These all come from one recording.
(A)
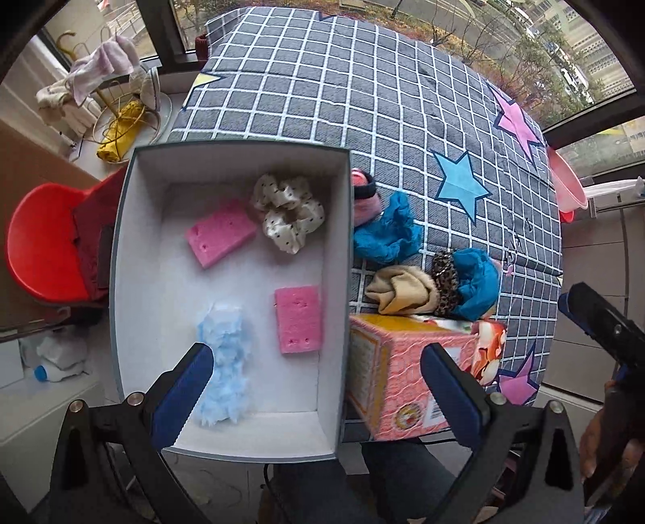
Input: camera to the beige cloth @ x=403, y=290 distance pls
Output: Close to 10.2 in.
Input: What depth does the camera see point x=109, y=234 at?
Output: Somewhere near 17.8 in.
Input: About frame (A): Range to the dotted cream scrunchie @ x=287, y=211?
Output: About 10.0 in from the camera.
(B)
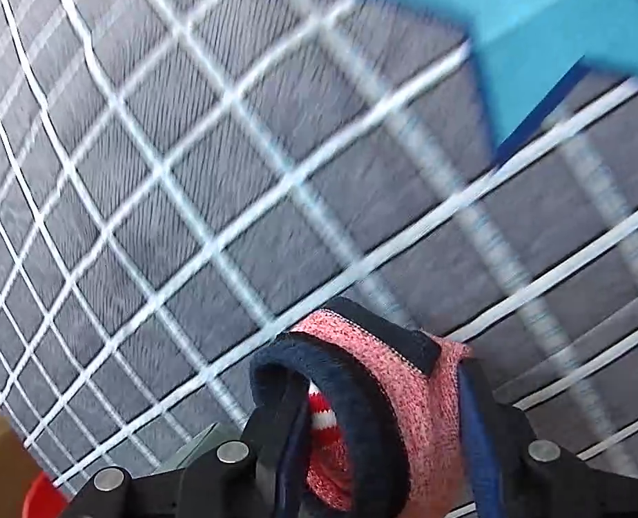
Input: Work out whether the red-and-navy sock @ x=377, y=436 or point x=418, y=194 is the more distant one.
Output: I think point x=418, y=194.
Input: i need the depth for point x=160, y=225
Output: I'd estimate 7.4 in.
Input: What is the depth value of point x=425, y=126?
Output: I'd estimate 5.7 in.
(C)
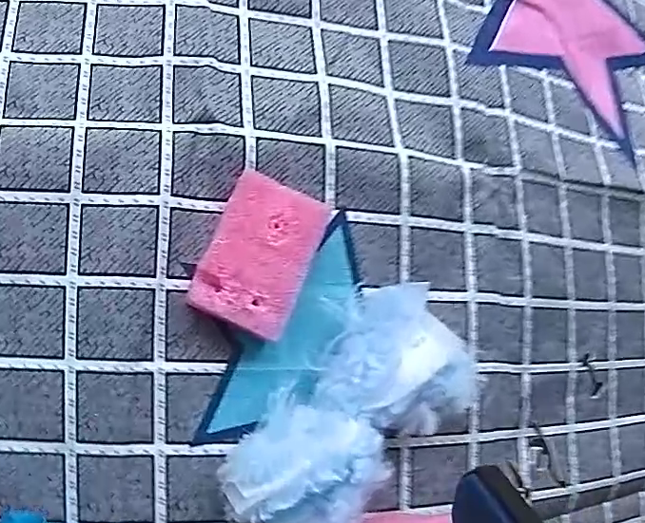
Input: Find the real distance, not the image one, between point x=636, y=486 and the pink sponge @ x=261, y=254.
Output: 13.1 in
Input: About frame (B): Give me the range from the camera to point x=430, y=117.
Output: I'd estimate 5.6 in.
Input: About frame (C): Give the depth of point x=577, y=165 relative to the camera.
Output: About 16.1 in from the camera.
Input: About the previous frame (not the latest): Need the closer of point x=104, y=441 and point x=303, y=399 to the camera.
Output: Point x=303, y=399 is nearer the lens.
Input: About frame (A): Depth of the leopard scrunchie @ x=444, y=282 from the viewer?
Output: Approximately 10.9 in.
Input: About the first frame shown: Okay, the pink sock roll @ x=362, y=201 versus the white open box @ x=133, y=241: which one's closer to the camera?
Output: It looks like the white open box is nearer.
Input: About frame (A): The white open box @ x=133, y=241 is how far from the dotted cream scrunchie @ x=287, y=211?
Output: approx 6.5 in
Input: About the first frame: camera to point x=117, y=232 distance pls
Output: Roughly 6.4 in from the viewpoint.
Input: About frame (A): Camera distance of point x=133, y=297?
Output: 7.8 in, roughly.
